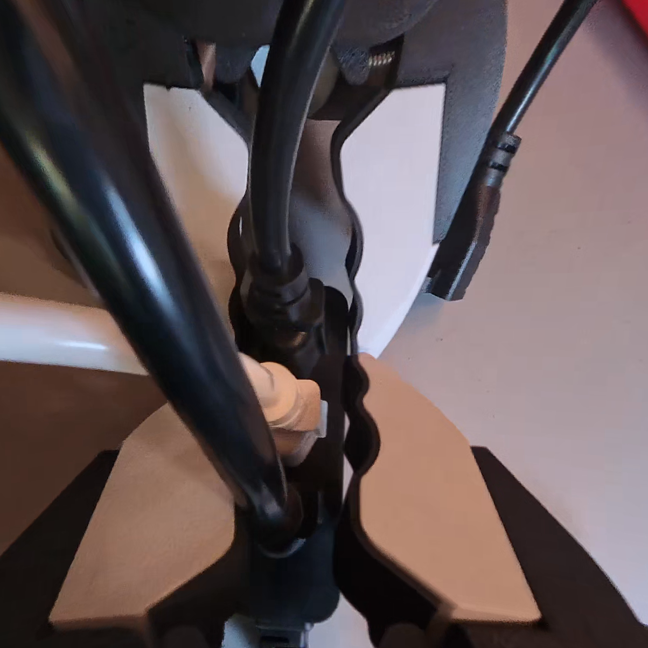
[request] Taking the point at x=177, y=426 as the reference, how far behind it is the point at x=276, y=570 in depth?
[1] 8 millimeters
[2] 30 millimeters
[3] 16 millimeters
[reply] 2
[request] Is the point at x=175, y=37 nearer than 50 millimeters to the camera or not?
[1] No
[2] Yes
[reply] 1
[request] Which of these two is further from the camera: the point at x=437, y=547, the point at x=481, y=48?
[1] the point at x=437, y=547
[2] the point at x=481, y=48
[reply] 2
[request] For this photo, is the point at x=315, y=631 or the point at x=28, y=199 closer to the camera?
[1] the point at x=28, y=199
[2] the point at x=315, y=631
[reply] 2
